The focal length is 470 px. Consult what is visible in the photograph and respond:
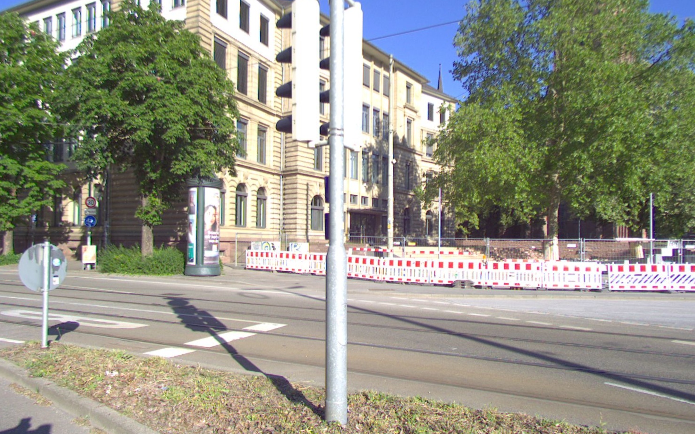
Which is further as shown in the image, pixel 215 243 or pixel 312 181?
pixel 312 181

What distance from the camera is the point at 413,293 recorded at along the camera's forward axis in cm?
1538

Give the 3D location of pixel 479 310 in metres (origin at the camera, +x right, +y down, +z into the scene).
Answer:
(3.20, 2.22, 11.50)

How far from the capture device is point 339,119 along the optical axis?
11.2ft

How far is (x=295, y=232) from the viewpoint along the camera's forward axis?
1408 inches

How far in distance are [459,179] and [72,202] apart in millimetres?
27856

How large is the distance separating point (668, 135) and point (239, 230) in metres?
26.2

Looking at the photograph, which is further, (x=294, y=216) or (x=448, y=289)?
(x=294, y=216)

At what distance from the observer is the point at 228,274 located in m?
23.3

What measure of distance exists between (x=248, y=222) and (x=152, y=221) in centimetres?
1143

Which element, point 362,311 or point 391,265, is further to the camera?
point 391,265

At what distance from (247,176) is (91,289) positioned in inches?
736

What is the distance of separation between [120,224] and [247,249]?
8821 millimetres

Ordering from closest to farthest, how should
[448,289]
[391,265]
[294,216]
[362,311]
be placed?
[362,311]
[448,289]
[391,265]
[294,216]

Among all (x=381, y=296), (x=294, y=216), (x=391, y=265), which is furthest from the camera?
(x=294, y=216)

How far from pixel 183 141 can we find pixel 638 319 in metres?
20.4

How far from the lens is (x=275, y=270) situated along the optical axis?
24.4 m

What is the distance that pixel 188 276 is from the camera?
21.0 metres

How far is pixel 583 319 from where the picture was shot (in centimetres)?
1022

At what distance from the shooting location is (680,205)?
38643 mm

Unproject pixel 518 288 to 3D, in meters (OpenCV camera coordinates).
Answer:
(6.96, 2.86, 19.43)

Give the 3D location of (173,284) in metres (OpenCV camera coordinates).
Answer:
(-6.87, 2.60, 18.31)

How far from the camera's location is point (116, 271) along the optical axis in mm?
22050
